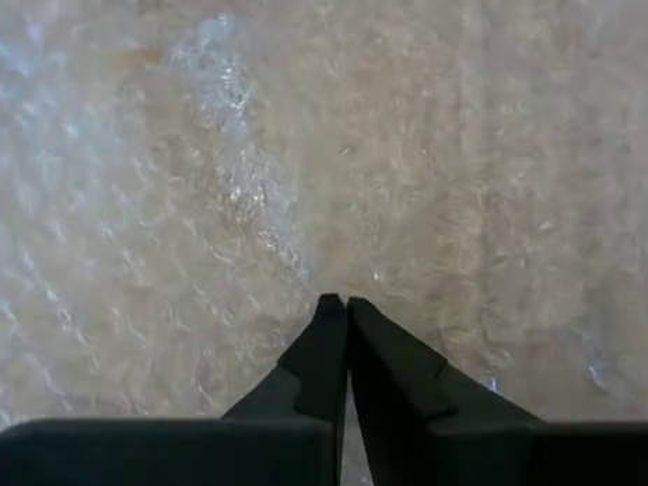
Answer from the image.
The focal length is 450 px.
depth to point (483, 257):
108mm.
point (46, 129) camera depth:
105mm.
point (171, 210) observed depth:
104mm.
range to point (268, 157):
109mm.
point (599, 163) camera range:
115mm.
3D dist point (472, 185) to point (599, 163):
34mm.
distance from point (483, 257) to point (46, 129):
108mm.
